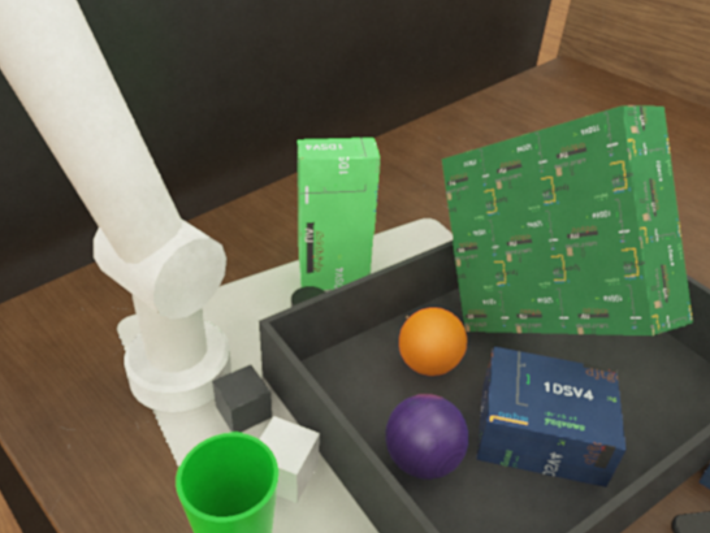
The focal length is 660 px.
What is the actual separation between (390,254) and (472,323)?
166mm

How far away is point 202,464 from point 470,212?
1.153 feet

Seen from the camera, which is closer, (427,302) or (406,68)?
(427,302)

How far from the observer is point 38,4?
35.4 cm

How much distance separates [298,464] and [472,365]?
223 mm

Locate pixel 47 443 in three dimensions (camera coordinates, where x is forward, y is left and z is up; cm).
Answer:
(58.0, 26.9, -15.5)

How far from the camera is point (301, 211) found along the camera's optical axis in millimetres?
674

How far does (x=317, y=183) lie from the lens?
65.6cm

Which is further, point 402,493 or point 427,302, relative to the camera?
point 427,302

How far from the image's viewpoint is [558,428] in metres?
0.544

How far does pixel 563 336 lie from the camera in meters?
0.705

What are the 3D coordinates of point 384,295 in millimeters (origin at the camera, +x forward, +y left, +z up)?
(680, -30, -30)

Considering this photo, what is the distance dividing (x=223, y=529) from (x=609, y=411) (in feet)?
1.087

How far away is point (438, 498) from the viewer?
551 millimetres

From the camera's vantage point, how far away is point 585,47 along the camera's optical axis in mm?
1279

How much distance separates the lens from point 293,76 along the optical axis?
0.929 metres
